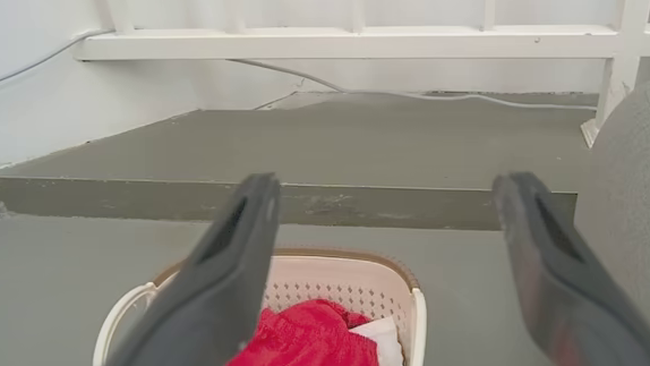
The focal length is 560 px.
Could you figure out which of the point at <370, 287> and the point at <123, 228> is farther away?
Answer: The point at <123, 228> is further away.
Give me the range from the camera to the point at <587, 329>.
Answer: Approximately 0.073 m.
Please determine whether the point at <39, 34> is closer to the camera than the point at <481, 360>. (Y/N)
Answer: N
Range to the point at <345, 356>?
Answer: 0.560 m from the camera.
In this picture, how far from the camera is the point at <313, 297>?
Answer: I'd estimate 0.640 m.
